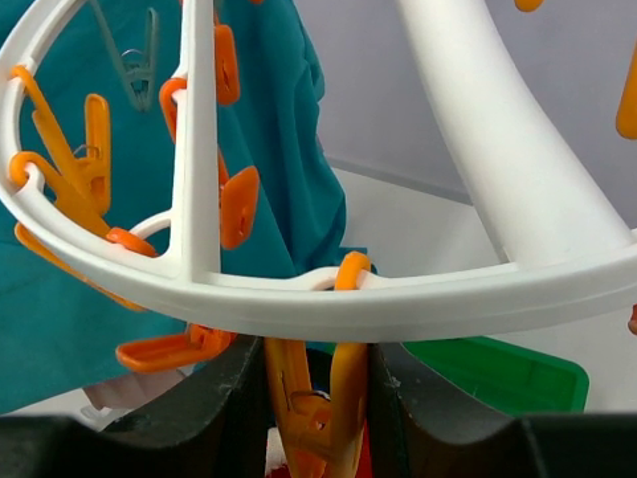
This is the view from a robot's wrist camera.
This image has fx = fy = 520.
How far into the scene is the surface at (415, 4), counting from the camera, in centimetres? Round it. 13 centimetres
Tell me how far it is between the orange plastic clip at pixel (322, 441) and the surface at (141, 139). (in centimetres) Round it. 28 centimetres
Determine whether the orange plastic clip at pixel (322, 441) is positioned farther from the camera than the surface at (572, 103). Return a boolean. false
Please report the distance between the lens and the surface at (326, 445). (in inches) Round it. 5 inches
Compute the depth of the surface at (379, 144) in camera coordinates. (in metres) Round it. 0.79 metres
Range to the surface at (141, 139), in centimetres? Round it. 35 centimetres
